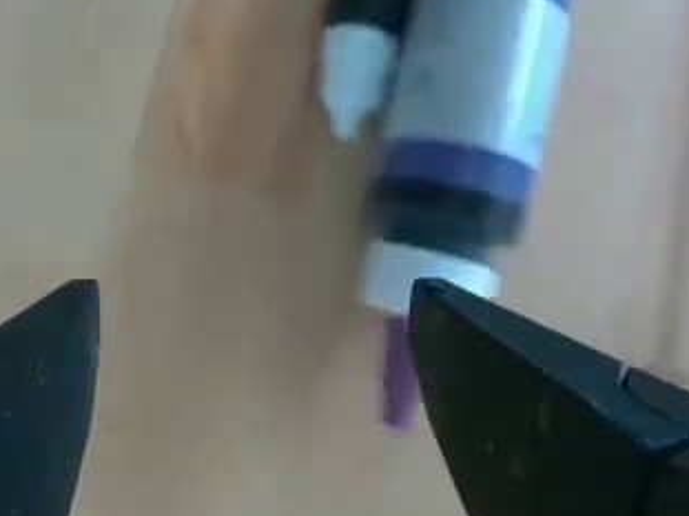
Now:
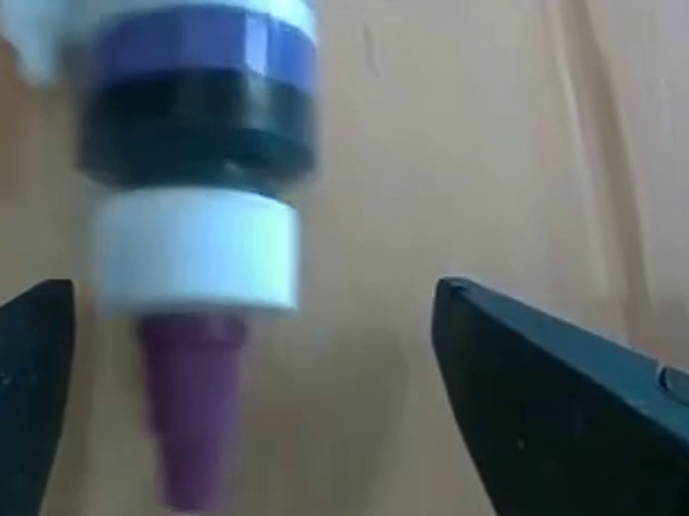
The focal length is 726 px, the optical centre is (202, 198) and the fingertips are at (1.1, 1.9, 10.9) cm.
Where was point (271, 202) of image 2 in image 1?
[483, 269]
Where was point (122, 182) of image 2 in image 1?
[393, 234]
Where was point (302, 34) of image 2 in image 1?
[527, 171]
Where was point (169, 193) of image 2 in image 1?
[427, 252]
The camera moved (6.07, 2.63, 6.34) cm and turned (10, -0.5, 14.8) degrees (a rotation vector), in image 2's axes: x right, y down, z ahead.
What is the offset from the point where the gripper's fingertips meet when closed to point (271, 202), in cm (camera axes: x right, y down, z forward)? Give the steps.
Same point in image 1: (483, 269)
Lens distortion: small
Corrected for the turn = (483, 269) rotated by (-10, 0.5, -14.8) degrees = (523, 321)
Shift in x = 523 − 271 = 252 px
Pixels from centre = 523 − 202 = 321 px
Depth = (focal length × move right − pixels from centre × move ahead) ÷ shift = (726 × 6.07 − 321 × 6.34) ÷ 252 = (4406.82 − 2035.14) ÷ 252 = 2371.68 ÷ 252 = 9.4 cm
Right of the camera = (x − centre x) × depth ÷ focal length = (271 − 202) × 9.4 ÷ 726 = 0.9 cm
Down from the camera = (y − centre y) × depth ÷ focal length = (202 − 198) × 9.4 ÷ 726 = 0.1 cm
Offset = (right, down, depth) − fingertips = (0.9, 0.1, 9.4) − (1.1, 1.9, 10.9) = (-0.2, -1.8, -1.5) cm
If I closed now, would that point be between the fingertips? no
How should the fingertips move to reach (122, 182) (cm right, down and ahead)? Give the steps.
Same point in image 1: (393, 234)
Lens distortion: small
Corrected for the turn = (393, 234) rotated by (-10, 0.5, -14.8) degrees = (423, 310)
Shift in x = 423 − 122 = 301 px
Pixels from centre = 423 − 202 = 221 px
Depth = (focal length × move right − pixels from centre × move ahead) ÷ shift = (726 × 6.07 − 221 × 6.34) ÷ 301 = (4406.82 − 1401.14) ÷ 301 = 3005.68 ÷ 301 = 10.0 cm
Right of the camera = (x − centre x) × depth ÷ focal length = (122 − 202) × 10.0 ÷ 726 = -1.1 cm
Down from the camera = (y − centre y) × depth ÷ focal length = (182 − 198) × 10.0 ÷ 726 = -0.2 cm
Offset = (right, down, depth) − fingertips = (-1.1, -0.2, 10.0) − (1.1, 1.9, 10.9) = (-2.2, -2.1, -0.9) cm
If I closed now, would that point be between the fingertips? no
